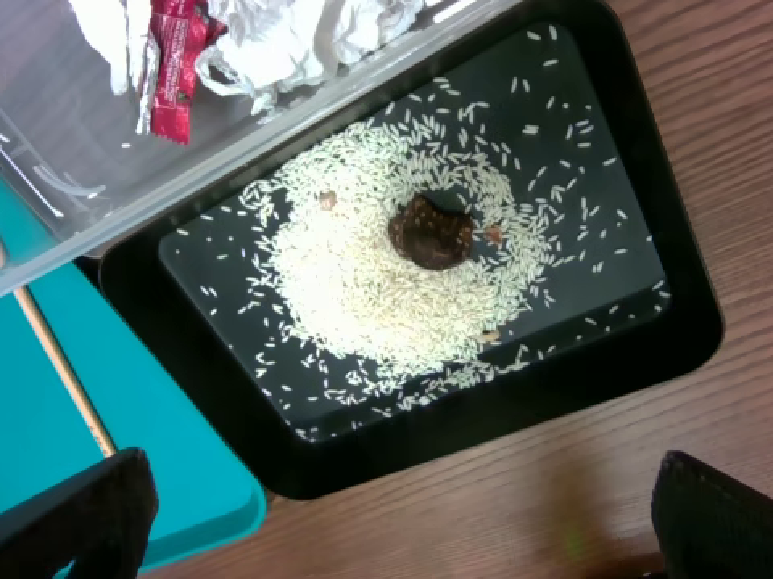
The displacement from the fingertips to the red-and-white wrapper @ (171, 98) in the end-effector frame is 9.9 cm left, 5.2 cm up and 16.2 cm forward.
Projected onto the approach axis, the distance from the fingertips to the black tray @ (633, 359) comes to 16.8 cm.
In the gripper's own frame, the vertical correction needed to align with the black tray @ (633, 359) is 8.1 cm down.
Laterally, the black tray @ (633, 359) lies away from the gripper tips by 12.4 cm right.
